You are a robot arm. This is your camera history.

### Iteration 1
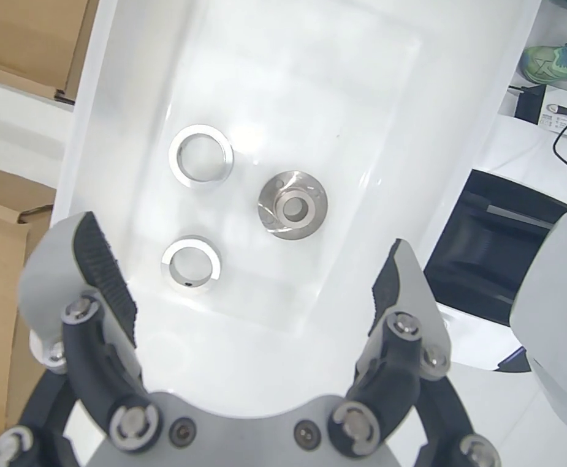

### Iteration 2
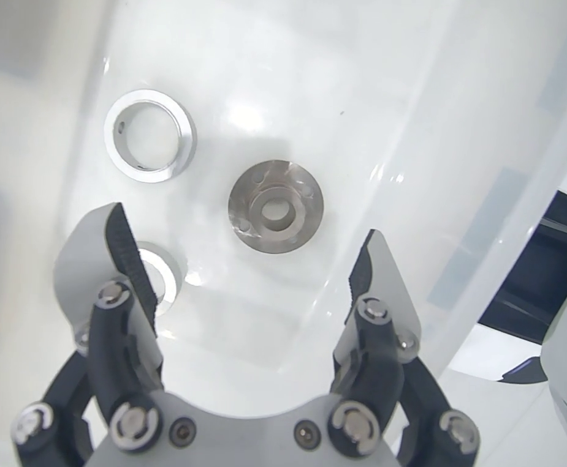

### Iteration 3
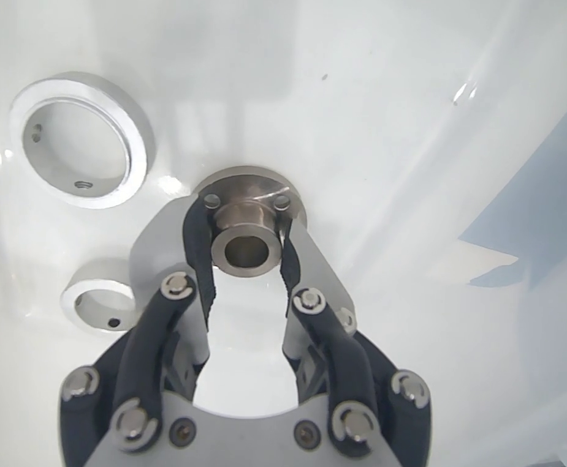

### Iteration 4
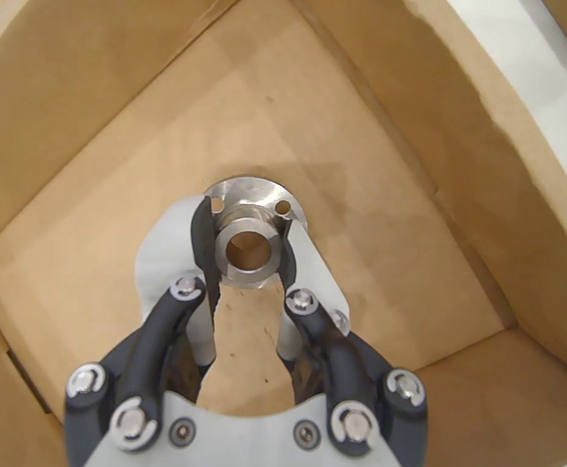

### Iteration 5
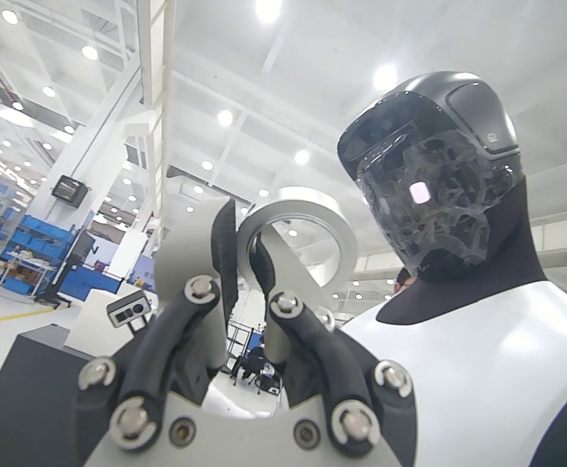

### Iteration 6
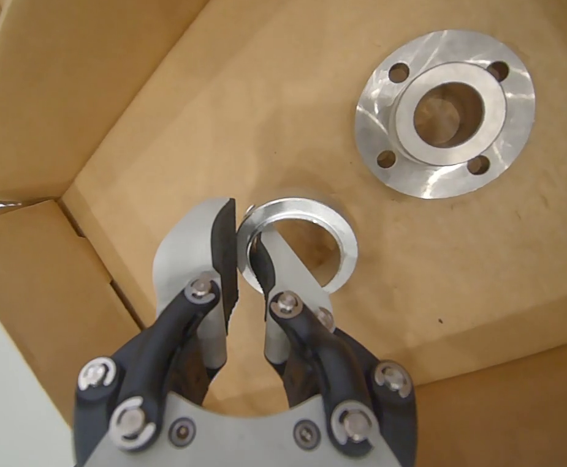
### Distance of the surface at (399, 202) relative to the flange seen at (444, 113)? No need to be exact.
Roughly 4 centimetres in a straight line.

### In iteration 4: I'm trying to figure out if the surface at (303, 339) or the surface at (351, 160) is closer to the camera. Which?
Going with the surface at (303, 339).

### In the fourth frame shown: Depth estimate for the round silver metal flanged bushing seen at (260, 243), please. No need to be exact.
Maybe 14 centimetres.

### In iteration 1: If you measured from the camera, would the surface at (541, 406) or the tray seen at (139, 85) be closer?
The tray seen at (139, 85) is closer.

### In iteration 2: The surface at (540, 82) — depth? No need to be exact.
It's 18 centimetres away.

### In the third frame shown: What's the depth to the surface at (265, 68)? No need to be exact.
It's roughly 10 centimetres from the lens.

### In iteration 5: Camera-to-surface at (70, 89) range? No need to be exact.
Roughly 513 centimetres from the viewpoint.

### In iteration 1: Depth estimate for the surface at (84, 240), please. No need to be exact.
Close to 9 centimetres.

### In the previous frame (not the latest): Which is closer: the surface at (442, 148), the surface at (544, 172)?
The surface at (442, 148).

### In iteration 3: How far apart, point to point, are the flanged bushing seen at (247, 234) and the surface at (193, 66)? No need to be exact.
I get 7 centimetres.

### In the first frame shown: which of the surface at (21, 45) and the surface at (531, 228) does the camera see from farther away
The surface at (531, 228) lies farther out.

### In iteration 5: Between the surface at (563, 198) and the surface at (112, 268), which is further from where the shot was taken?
the surface at (112, 268)

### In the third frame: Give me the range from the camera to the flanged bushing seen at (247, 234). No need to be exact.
12 centimetres or so.

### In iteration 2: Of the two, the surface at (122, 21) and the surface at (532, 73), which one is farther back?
The surface at (532, 73) is farther.

